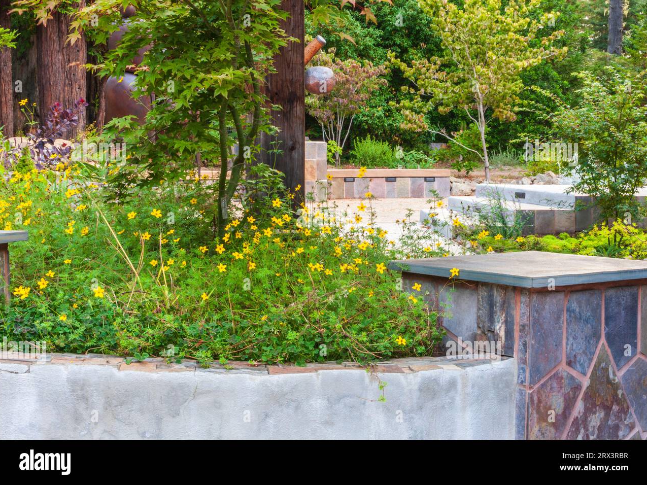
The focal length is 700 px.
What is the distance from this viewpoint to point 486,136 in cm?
2036

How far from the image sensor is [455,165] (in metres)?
18.0

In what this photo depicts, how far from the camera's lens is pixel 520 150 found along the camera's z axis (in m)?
20.5

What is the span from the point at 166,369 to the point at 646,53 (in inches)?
742

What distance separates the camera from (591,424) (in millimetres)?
3414

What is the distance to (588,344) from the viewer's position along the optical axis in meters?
3.40

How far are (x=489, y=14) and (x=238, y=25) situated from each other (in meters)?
12.4

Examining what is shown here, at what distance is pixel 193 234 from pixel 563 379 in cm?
268

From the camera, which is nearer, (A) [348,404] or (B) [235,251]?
(A) [348,404]

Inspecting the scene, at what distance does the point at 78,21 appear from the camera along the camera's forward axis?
14.1 ft

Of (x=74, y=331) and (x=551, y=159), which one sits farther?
(x=551, y=159)

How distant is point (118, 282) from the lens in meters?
4.07

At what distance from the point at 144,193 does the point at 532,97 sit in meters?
17.5

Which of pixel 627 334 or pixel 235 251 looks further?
pixel 235 251

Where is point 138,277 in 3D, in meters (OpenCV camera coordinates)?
(-1.00, 0.19, 3.81)

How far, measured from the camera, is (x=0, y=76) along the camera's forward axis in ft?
41.9

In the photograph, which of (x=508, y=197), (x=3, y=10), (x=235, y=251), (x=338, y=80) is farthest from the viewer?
(x=338, y=80)

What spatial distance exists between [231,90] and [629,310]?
8.23 ft

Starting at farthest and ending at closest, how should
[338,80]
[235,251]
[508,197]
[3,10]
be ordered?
[338,80] > [3,10] > [508,197] > [235,251]

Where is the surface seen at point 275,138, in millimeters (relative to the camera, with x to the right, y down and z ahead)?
(-389, -838, 5692)

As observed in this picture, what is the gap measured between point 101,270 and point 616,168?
5.14m

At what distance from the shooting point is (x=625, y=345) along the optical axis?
353 cm

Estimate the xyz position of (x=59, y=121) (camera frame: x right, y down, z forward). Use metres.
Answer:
(-2.56, -1.17, 6.81)
